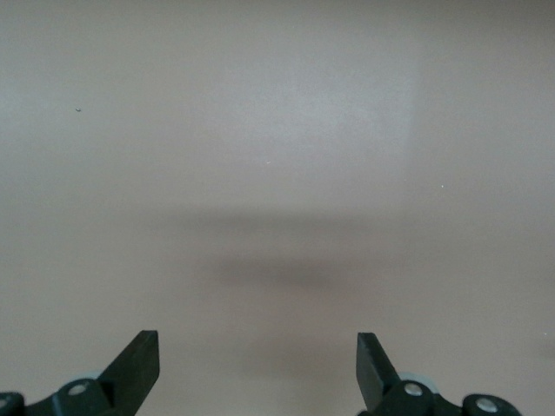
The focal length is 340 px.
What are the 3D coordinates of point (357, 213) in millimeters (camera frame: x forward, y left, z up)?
(534, -128, -8)

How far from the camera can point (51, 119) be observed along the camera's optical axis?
533 millimetres

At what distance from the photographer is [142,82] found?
51.7 cm

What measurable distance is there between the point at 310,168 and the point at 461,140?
232 millimetres

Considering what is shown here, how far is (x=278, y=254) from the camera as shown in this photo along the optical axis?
0.55 m

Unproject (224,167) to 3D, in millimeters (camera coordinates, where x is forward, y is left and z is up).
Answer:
(532, 82, 64)

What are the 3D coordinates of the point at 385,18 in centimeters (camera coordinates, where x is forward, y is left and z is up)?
(48.5, -15.6, 27.4)

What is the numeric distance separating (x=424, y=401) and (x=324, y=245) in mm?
449

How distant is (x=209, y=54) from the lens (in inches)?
19.89

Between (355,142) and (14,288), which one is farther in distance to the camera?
(14,288)

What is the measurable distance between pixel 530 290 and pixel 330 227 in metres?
0.34

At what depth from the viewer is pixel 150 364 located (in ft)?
0.47

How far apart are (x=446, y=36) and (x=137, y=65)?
0.46 m

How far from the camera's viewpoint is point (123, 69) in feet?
1.69

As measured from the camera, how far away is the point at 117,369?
0.12 m

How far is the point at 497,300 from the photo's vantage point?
54.6 cm

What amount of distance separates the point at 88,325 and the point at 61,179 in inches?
10.12

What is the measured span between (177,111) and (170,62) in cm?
7.2

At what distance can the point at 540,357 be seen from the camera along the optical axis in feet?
1.83

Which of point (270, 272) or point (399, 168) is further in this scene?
point (270, 272)

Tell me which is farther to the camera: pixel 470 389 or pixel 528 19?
pixel 470 389
